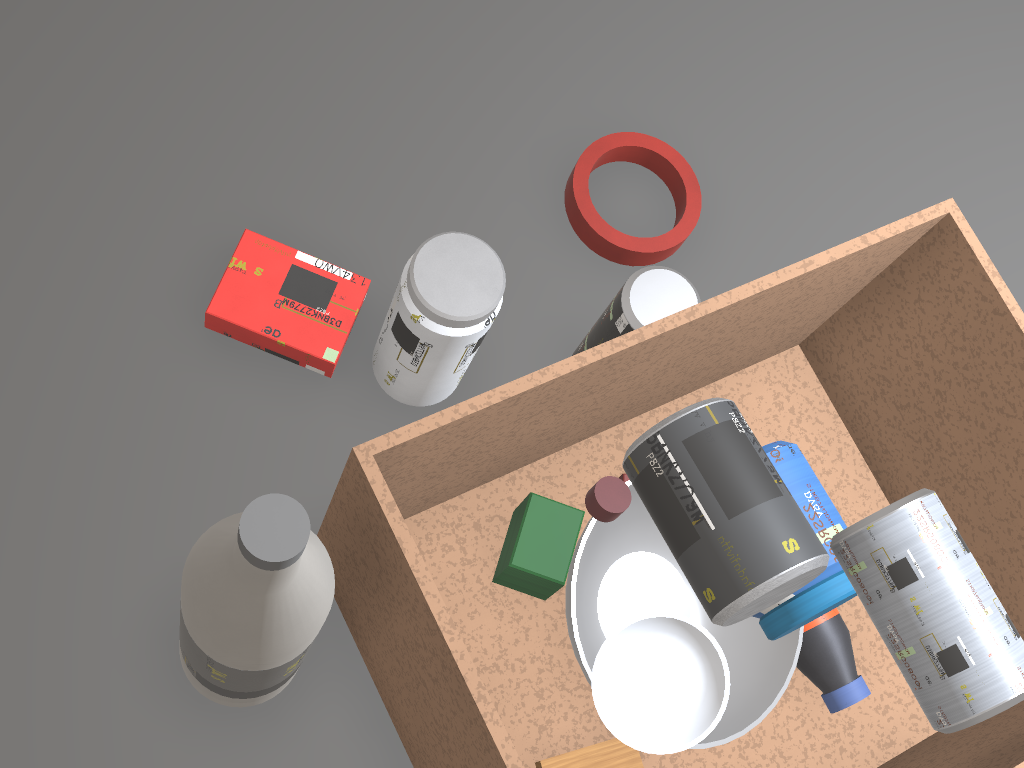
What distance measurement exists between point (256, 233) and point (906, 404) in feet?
1.494

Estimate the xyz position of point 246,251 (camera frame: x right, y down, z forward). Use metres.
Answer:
(-0.178, -0.089, 0.920)

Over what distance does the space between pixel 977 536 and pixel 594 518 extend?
10.82 inches

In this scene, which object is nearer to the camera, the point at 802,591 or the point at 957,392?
the point at 802,591

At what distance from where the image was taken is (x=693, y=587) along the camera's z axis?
0.758 metres

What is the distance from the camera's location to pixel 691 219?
101.3cm

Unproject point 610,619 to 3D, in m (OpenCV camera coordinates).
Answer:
(0.064, 0.153, 0.888)

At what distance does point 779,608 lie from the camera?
2.624 feet

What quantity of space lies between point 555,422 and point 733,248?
27.4 cm

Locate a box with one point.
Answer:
[286,303]

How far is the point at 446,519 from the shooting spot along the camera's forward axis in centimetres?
91.3

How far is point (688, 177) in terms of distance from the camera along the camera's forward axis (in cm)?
102.5

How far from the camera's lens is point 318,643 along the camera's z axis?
2.850 ft

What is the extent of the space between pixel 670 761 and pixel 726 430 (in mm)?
259

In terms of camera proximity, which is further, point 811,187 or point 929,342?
point 811,187

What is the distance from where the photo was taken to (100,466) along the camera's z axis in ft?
2.873

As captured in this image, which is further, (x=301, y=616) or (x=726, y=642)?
(x=726, y=642)

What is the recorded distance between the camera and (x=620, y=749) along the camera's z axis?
34.35 inches
